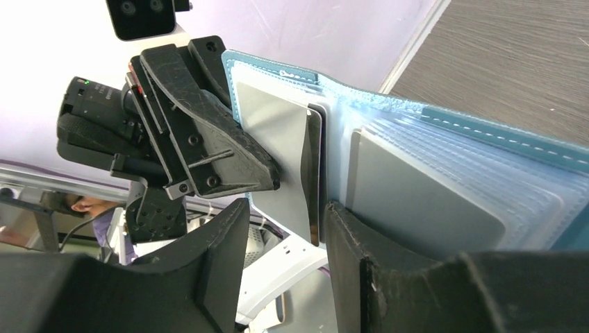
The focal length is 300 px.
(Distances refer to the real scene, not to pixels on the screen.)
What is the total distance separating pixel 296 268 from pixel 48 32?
1.716ft

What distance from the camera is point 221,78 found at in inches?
7.59

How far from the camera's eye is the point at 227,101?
0.18m

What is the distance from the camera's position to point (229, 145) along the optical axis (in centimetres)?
16.5

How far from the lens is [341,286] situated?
0.10 m

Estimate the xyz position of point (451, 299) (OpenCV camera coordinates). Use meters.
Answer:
(0.021, 0.017, 0.039)

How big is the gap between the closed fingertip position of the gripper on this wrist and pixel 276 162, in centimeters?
2.2

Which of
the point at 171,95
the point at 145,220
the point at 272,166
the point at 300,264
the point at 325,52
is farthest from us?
the point at 325,52

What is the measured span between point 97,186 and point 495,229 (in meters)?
0.68

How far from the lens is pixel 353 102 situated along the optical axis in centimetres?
10.6

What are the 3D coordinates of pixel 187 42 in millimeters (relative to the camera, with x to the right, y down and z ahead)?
(-75, -93, 216)

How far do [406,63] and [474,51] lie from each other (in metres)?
0.14

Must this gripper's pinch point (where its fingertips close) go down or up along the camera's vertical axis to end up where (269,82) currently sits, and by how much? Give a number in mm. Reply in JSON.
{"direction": "up", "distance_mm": 55}

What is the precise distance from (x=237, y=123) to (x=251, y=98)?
0.03 m

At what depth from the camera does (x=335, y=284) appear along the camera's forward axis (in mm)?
110

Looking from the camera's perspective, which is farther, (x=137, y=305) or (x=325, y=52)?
(x=325, y=52)

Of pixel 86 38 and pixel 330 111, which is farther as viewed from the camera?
pixel 86 38

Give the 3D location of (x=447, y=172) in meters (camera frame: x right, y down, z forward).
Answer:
(0.047, 0.001, 0.090)

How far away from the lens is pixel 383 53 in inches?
25.89

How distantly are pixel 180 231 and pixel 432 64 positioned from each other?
0.49 m

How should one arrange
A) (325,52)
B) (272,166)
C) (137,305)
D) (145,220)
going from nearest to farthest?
(137,305) → (272,166) → (145,220) → (325,52)

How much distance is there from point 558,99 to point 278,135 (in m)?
0.40

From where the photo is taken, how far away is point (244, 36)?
1.813 feet

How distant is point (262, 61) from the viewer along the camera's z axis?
0.13m

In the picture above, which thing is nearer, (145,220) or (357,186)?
(357,186)

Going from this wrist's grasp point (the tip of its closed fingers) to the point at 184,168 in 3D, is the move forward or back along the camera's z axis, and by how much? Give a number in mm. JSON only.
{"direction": "forward", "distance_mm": 61}

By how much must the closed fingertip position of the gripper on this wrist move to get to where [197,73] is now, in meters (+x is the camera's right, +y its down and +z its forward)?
(-0.057, -0.081, 0.045)
